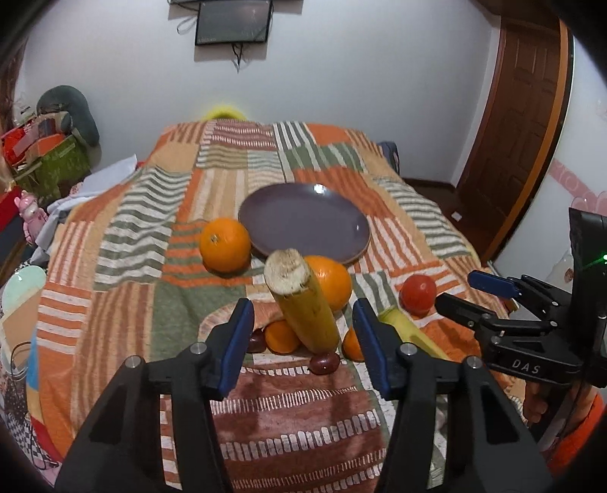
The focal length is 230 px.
I'd like to know the distance between the spot at pixel (286, 57) and the purple plate located at (304, 224). Use millimeters.
Answer:
1251 millimetres
The spot at pixel (286, 57) and the purple plate located at (304, 224): which of them is farther from the lens?
Answer:
the spot at pixel (286, 57)
What's the z-distance of the spot at pixel (472, 83) from the camera, in millimeters?
Answer:
1248 millimetres
how far the spot at pixel (118, 154) from the spot at pixel (182, 103)
Use millimeters.
Answer:
562 millimetres
Depth reading at the spot at pixel (396, 128), in millimeters?
Answer:
1507 millimetres
